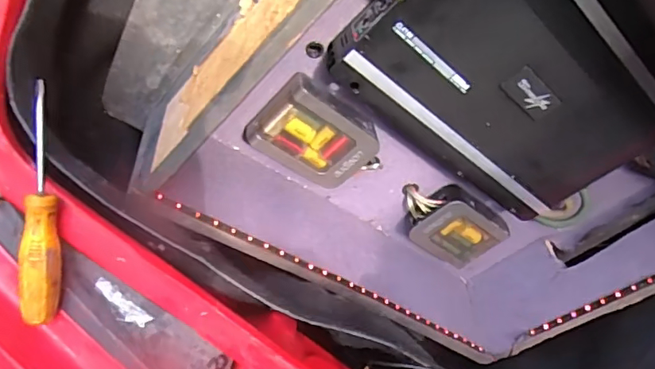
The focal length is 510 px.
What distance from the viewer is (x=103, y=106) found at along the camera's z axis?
0.536 m

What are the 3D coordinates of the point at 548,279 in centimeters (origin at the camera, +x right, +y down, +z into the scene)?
(30.1, 13.0, 70.2)

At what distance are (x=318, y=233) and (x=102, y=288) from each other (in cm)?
26.5

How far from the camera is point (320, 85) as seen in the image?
1.762 ft

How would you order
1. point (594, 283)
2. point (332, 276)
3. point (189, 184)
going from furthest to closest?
point (594, 283)
point (332, 276)
point (189, 184)

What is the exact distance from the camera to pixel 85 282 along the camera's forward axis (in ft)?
1.248

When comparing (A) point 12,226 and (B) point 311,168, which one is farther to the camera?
(B) point 311,168

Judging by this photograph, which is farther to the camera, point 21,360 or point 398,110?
point 398,110

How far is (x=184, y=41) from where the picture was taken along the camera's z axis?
0.494m

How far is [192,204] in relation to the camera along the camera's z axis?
48.8 cm

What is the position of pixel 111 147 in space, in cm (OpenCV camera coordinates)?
(-23.3, -4.0, 55.4)

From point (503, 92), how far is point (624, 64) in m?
0.110

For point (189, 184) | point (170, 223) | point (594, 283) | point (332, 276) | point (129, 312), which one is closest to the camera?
point (129, 312)

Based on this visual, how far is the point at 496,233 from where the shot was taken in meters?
0.676

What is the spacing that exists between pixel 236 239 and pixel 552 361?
1.551 ft

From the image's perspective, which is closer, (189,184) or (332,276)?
(189,184)

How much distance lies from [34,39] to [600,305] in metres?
0.656

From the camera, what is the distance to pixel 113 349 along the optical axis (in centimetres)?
37.9

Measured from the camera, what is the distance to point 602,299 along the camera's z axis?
2.082 feet

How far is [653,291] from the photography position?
60.4 centimetres

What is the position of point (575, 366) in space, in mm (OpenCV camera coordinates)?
(325, 238, 674)

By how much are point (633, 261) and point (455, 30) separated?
383 millimetres

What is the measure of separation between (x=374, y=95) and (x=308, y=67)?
7.7 centimetres
